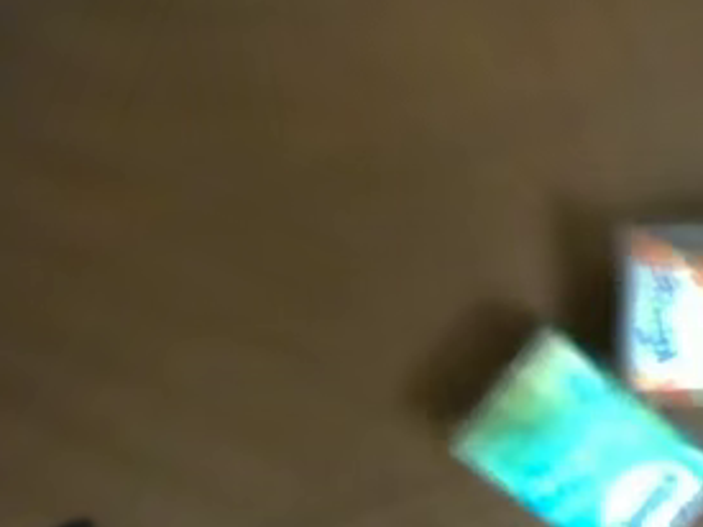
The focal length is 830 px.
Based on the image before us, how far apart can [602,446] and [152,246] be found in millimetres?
173

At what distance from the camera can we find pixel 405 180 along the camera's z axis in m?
0.299

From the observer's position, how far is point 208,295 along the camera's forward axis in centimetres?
31.3

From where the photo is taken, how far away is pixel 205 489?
12.50 inches

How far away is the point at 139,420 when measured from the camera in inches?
12.59

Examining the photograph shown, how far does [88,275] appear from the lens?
1.048ft

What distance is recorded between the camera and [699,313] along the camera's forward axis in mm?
254

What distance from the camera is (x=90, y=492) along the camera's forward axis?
32.4cm

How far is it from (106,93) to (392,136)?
10.2 cm

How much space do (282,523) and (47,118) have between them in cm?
16.7

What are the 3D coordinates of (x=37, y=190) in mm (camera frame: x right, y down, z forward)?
(-109, -26, 320)

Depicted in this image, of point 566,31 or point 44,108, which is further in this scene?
point 44,108

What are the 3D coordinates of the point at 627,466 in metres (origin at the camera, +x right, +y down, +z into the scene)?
(0.092, 0.068, 0.265)

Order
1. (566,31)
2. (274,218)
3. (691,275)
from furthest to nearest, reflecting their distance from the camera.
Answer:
(274,218) > (566,31) > (691,275)

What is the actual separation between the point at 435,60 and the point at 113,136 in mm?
117

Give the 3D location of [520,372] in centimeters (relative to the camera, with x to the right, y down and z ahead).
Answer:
(5.6, 3.6, 26.9)

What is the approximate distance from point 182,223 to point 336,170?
5.8cm

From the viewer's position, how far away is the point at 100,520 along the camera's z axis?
1.064 feet

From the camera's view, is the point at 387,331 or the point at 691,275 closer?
the point at 691,275

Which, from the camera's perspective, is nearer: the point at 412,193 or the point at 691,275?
the point at 691,275

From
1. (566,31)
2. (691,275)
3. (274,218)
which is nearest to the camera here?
(691,275)

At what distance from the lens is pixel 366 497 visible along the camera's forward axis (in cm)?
30.8

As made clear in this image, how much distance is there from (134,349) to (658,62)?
8.45 inches
